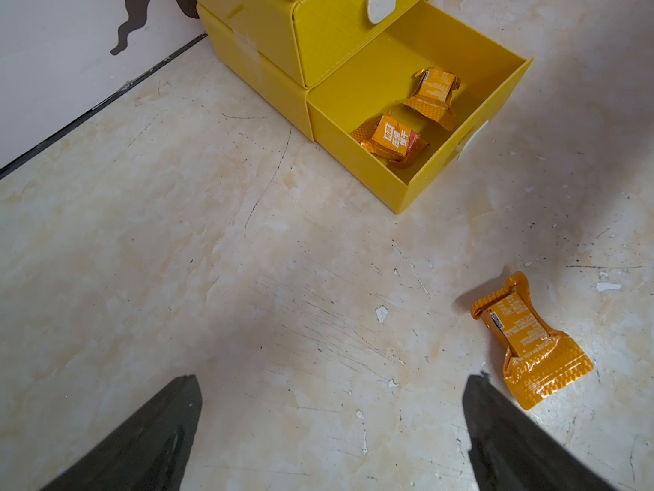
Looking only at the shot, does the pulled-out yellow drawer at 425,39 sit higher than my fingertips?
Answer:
Yes.
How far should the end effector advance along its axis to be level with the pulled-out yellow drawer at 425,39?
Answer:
The along-axis distance from the fingertips to the pulled-out yellow drawer at 425,39 works out to 0.352 metres.
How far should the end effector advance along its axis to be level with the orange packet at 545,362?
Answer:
The along-axis distance from the fingertips to the orange packet at 545,362 works out to 0.098 metres.
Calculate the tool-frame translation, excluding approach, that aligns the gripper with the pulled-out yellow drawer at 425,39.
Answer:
In the tool frame, pointing the fingers straight at the pulled-out yellow drawer at 425,39 calls for a shift of 0.124 metres right and 0.125 metres up.
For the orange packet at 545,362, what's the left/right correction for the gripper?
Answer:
Compared with the fingertips, the orange packet at 545,362 sits off to the side by 0.176 metres right.
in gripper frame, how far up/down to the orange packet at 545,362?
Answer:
The gripper's vertical error to the orange packet at 545,362, expressed in its own frame, is 0.103 metres down.
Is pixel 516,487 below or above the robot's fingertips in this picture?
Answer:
In the picture, pixel 516,487 is below the robot's fingertips.
